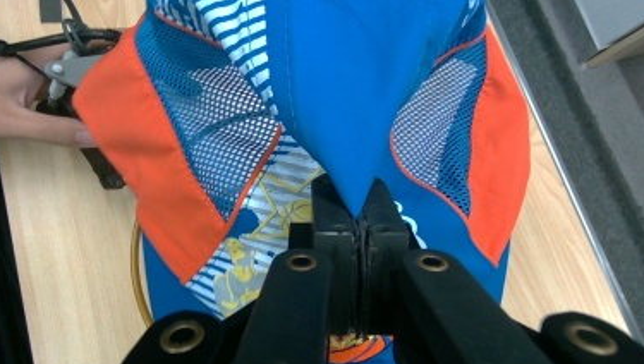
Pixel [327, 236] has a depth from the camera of 3.2 inches.
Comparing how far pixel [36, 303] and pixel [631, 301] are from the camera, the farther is pixel [631, 301].
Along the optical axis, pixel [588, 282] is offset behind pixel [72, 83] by 8.5 inches.
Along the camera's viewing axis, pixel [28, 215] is 13.4 inches out.
